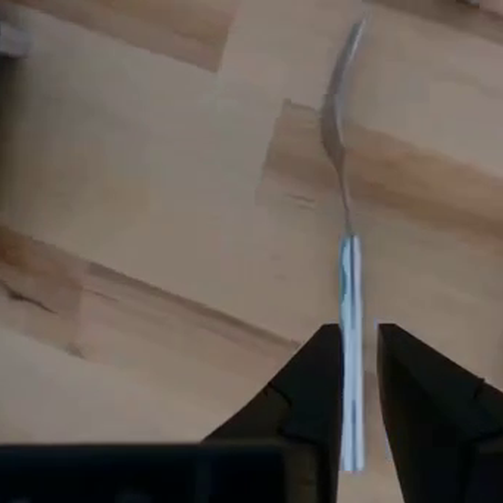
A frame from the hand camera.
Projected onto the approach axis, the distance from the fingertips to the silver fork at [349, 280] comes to 0.09m.
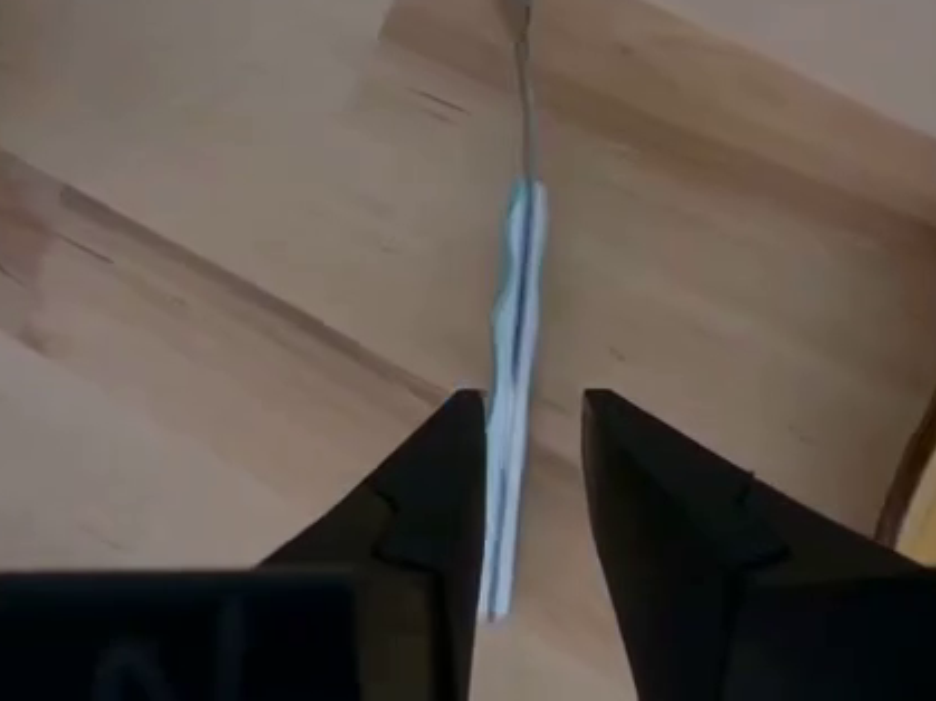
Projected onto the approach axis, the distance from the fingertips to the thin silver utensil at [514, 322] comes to 0.06m.
